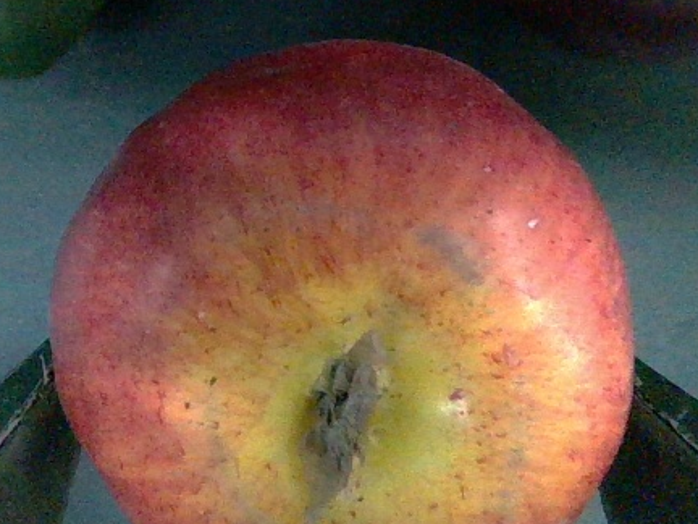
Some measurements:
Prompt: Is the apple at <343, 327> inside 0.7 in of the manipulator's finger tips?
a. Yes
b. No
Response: b.

